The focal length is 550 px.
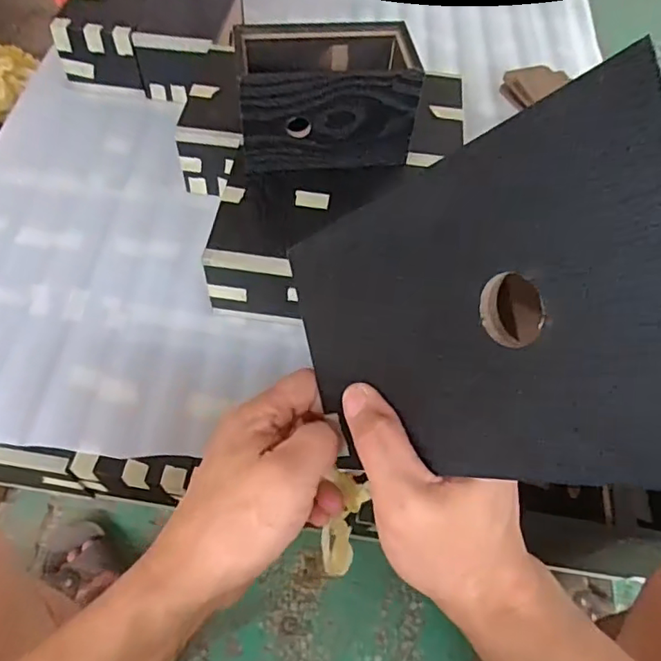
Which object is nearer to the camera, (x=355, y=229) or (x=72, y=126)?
(x=355, y=229)

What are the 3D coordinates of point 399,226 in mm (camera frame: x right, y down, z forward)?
(31, -48, 253)

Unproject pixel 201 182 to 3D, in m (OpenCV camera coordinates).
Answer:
(-0.200, -0.230, 0.859)

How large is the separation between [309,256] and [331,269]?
0.02 m

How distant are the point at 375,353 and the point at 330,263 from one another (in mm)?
57

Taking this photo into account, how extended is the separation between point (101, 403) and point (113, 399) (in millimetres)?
14

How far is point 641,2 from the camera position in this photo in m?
2.18

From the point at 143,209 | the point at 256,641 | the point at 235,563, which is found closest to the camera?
the point at 235,563

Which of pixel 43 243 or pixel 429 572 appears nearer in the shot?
pixel 429 572

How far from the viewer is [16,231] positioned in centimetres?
79.7

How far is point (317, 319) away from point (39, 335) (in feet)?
1.75

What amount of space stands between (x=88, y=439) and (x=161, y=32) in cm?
69.0

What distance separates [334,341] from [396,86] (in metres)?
0.46

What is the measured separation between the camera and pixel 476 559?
251 millimetres

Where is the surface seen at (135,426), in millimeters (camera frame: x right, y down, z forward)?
(-228, 113, 647)

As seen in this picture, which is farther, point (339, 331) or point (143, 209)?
point (143, 209)

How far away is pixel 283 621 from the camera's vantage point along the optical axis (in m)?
0.78

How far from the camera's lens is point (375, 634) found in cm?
77.7

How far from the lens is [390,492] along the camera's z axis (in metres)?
0.25

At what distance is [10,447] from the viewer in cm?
64.0

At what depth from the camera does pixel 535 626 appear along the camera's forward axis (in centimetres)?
25.4

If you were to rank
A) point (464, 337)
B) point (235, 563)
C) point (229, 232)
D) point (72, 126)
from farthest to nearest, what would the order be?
point (72, 126) > point (229, 232) > point (235, 563) > point (464, 337)

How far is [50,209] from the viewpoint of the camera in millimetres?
824
